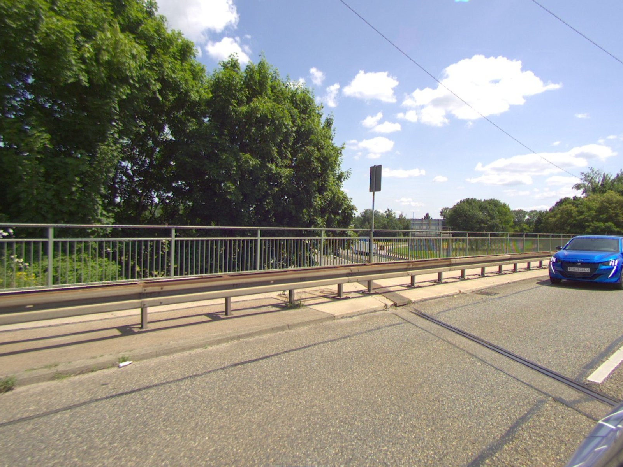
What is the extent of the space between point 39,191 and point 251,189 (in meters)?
5.86

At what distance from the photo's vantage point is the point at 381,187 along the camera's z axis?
13.7m

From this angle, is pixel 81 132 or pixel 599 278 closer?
pixel 81 132

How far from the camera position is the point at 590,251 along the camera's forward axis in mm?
10985

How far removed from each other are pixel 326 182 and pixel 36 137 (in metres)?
8.80

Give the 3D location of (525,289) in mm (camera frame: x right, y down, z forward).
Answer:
(5419, 1366, 9977)

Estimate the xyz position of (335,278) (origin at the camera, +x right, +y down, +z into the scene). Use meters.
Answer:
(0.46, 0.81, 7.36)

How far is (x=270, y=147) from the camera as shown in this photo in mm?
12089

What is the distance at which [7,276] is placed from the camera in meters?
8.17

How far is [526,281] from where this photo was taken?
11452mm

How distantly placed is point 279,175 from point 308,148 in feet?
4.50

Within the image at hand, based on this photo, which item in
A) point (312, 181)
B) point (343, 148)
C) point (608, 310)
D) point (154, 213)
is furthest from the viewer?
point (154, 213)

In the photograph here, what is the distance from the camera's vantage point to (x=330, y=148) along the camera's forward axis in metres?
13.3

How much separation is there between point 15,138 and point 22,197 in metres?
1.57

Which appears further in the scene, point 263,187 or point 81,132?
point 263,187

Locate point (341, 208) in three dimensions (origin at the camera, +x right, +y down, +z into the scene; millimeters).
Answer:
(1202, -975, 15405)

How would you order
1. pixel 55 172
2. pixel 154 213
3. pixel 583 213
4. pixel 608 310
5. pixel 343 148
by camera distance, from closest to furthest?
pixel 608 310
pixel 55 172
pixel 343 148
pixel 154 213
pixel 583 213

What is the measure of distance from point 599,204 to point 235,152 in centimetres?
7133

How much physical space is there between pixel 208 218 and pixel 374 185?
638 centimetres

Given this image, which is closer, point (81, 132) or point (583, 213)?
point (81, 132)

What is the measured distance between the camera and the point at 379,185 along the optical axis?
13.7m

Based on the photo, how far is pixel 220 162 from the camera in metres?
11.8

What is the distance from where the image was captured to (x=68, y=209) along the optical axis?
10078 mm
